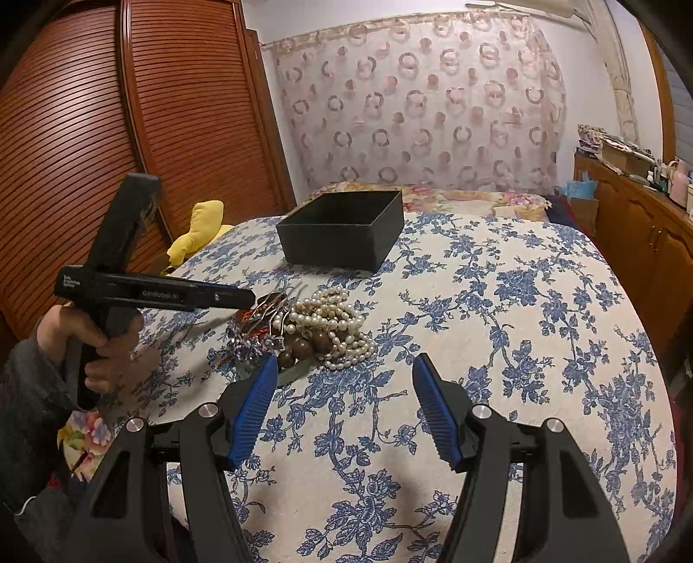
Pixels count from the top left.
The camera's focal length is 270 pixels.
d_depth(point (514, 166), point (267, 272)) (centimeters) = 123
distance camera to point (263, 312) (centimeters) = 23
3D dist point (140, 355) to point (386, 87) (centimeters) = 219
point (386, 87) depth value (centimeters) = 158
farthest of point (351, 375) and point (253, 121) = point (253, 121)
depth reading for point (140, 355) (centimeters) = 25
